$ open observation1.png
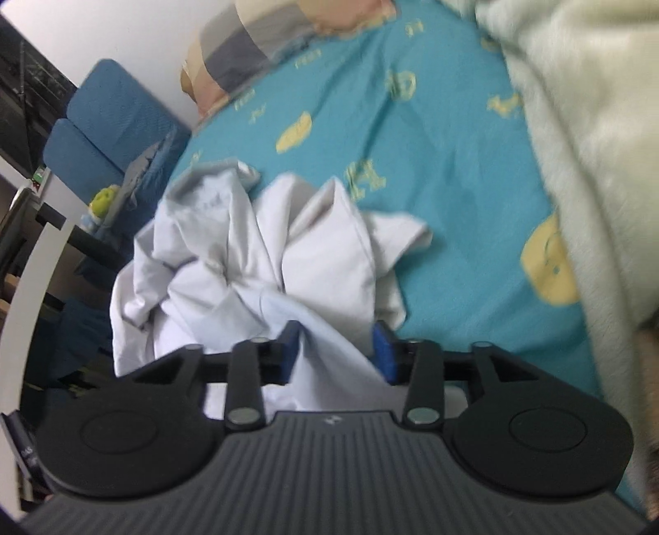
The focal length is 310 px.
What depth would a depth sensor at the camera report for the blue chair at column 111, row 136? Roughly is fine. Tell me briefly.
100 cm from the camera.
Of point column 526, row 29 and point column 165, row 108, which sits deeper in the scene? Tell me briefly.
Looks like point column 165, row 108.
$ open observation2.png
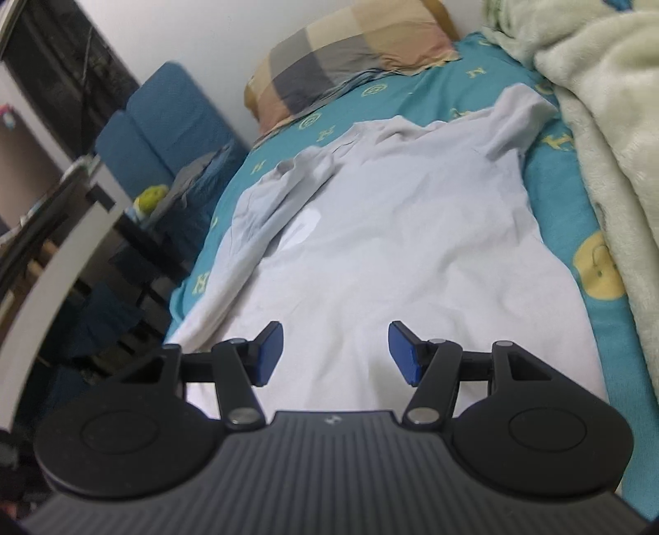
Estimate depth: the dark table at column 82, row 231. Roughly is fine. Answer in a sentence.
That's 60 cm.
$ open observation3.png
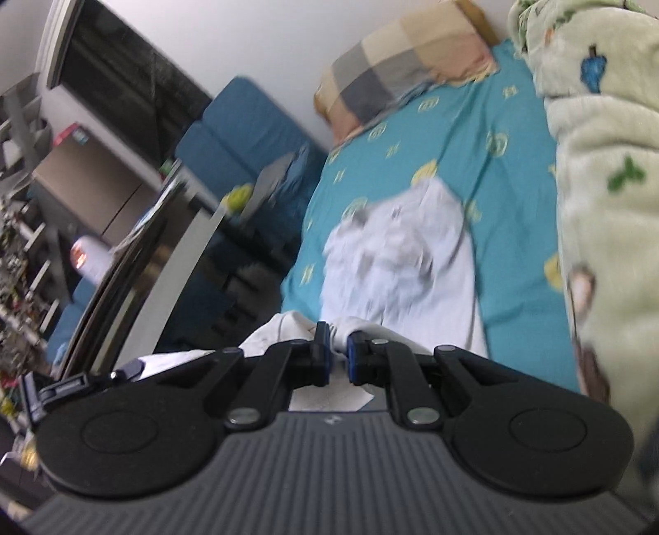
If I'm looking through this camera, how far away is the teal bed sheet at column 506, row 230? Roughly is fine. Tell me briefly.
Approximately 42 cm.
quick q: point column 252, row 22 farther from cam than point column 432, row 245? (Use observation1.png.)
yes
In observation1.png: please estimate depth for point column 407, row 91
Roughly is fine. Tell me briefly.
Roughly 38 cm from the viewpoint.
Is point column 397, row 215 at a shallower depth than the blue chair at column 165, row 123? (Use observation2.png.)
yes
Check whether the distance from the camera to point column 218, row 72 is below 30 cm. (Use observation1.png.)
no
